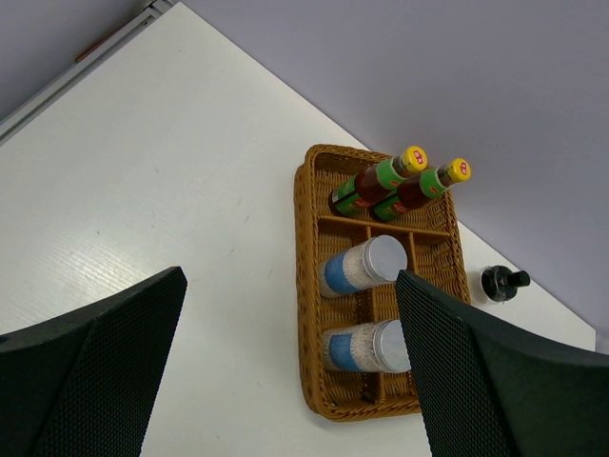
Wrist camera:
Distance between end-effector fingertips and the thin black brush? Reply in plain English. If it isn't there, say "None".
None

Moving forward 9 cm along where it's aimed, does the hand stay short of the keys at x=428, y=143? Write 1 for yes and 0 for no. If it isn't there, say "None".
None

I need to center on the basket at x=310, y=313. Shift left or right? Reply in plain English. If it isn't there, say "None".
Right!

